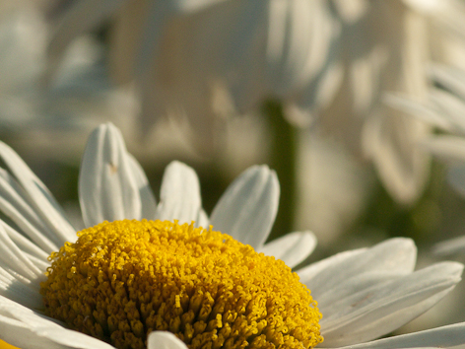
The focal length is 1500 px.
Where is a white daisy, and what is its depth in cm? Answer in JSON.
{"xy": [178, 291], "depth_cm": 10.3}
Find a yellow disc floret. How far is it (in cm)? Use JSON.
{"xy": [180, 291], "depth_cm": 10.3}
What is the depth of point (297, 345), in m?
0.105
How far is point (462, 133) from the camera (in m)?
0.134
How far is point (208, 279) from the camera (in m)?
0.104
